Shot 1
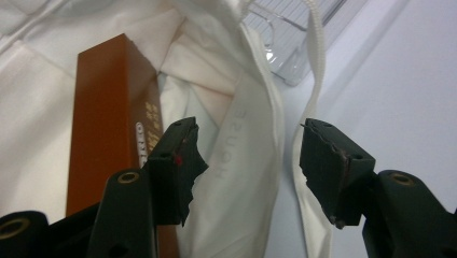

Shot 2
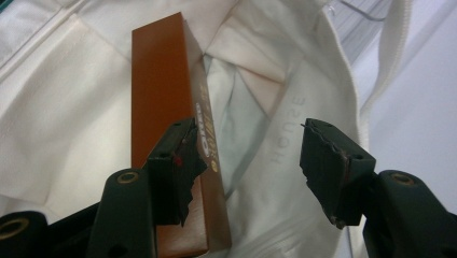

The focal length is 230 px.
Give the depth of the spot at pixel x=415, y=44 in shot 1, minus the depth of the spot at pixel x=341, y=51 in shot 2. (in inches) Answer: 4.8 in
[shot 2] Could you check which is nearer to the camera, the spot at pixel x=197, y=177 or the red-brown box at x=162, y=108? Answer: the spot at pixel x=197, y=177
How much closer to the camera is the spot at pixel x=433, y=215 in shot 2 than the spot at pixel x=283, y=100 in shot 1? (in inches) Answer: 7.1 in
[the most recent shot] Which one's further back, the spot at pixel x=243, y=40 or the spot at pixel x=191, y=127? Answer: the spot at pixel x=243, y=40
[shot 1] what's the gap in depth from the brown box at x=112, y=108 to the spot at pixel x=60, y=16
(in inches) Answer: 1.7 in
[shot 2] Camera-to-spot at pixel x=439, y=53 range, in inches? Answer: 9.2 in
